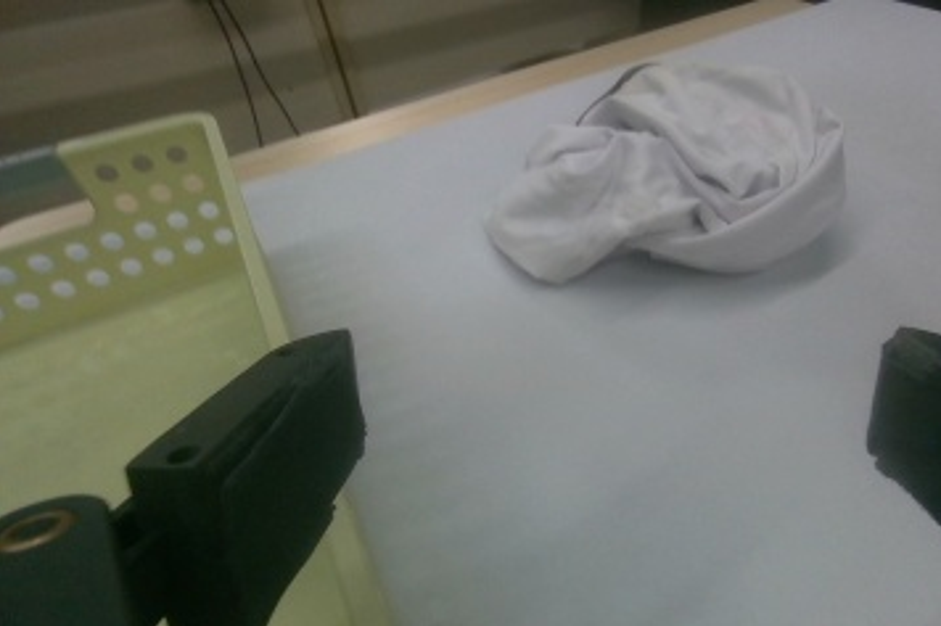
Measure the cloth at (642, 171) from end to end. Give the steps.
True size ≈ 16.0 cm
Edge pixels: (516, 179), (845, 159)
Size in pixels = √((845 − 516)² + (179 − 159)²) = 330 px
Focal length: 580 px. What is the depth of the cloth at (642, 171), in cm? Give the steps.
Depth = focal length × true size / size in pixels = 580 × 16.0 / 330 = 28.1 cm
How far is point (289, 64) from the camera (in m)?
1.323
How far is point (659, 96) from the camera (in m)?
0.306
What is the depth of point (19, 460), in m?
0.230
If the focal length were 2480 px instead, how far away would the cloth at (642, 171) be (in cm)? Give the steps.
Depth = focal length × true size / size in pixels = 2480 × 16.0 / 330 = 120.2 cm
